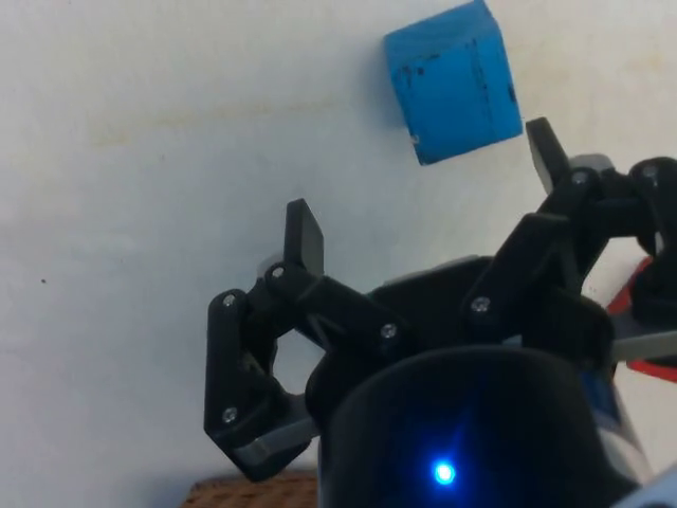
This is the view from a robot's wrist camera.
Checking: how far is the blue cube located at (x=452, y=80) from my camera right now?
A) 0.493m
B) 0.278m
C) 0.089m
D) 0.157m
B
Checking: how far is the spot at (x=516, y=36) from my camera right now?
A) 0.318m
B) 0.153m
A
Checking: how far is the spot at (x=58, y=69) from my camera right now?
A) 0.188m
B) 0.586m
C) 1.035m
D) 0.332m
D
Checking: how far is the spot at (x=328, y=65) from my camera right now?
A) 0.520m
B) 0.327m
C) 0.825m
B
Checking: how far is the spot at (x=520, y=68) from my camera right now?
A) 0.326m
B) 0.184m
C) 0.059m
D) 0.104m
A
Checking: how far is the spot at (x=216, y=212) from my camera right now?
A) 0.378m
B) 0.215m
A
